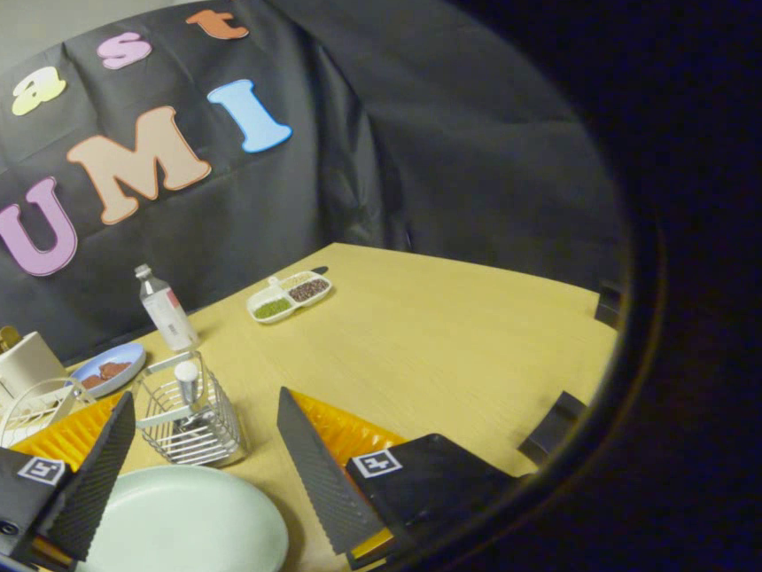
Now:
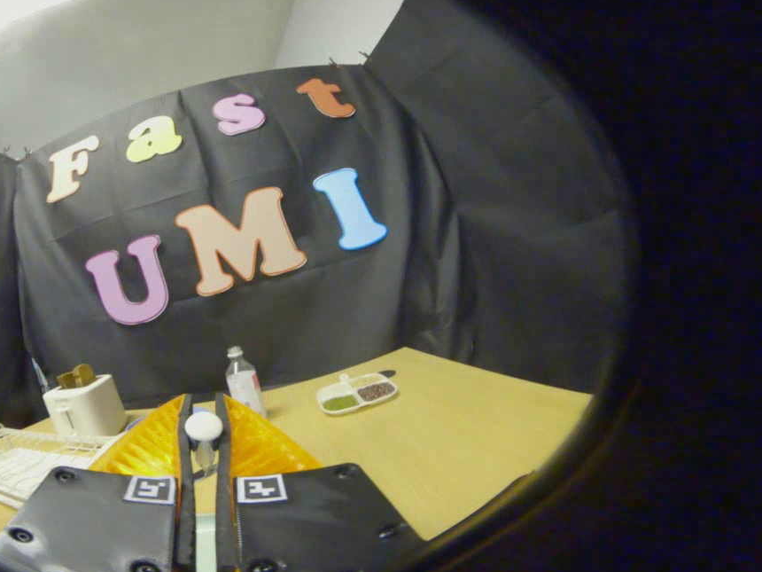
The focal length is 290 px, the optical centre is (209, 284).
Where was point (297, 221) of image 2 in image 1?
[194, 134]
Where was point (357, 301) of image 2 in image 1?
[272, 205]
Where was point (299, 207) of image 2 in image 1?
[195, 122]
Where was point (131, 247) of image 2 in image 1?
[29, 196]
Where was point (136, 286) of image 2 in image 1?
[43, 234]
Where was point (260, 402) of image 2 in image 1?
[185, 322]
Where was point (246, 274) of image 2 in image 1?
[150, 193]
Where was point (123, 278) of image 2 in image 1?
[29, 229]
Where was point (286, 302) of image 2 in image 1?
[198, 215]
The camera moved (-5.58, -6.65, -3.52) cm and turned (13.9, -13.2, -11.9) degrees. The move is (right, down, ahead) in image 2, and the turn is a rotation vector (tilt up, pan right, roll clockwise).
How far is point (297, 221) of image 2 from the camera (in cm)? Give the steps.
Match in image 1: (194, 134)
Lens distortion: too large to triangulate
Depth ≈ 85.0 cm
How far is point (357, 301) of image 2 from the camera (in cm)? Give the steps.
Match in image 1: (272, 205)
Lens distortion: too large to triangulate
Depth ≈ 77.1 cm
